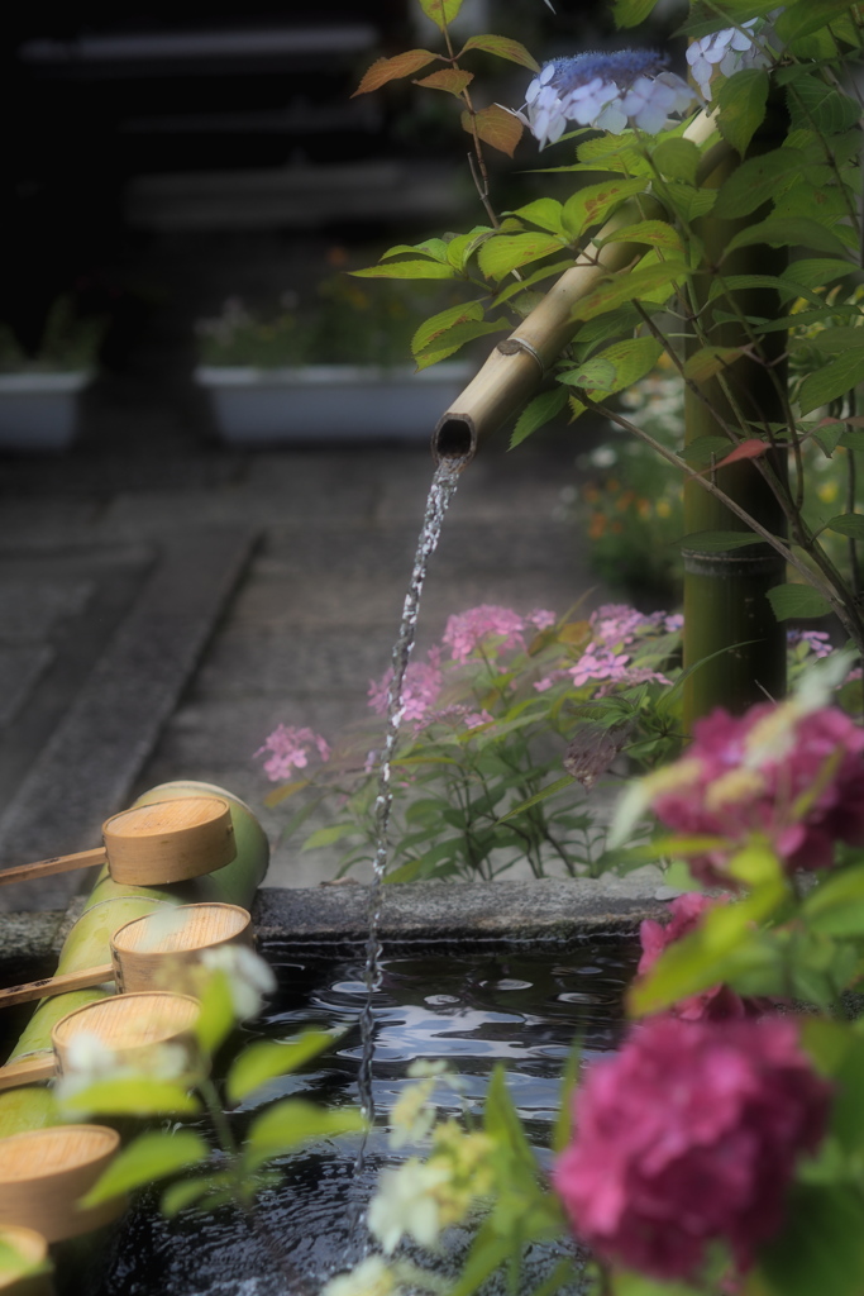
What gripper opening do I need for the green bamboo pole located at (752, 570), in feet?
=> 0.3 feet.
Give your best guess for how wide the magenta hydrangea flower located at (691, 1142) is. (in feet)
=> 0.5 feet.
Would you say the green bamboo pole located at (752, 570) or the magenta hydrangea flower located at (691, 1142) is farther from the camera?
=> The green bamboo pole.
